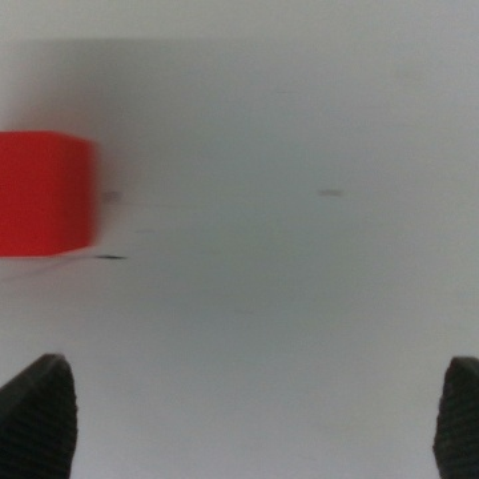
Is the red cube sitting left or right of the fingertips? Left.
How far forward along the gripper's pointing direction does the red cube sit relative to the gripper's fingertips in centimetres? 12.5 centimetres.
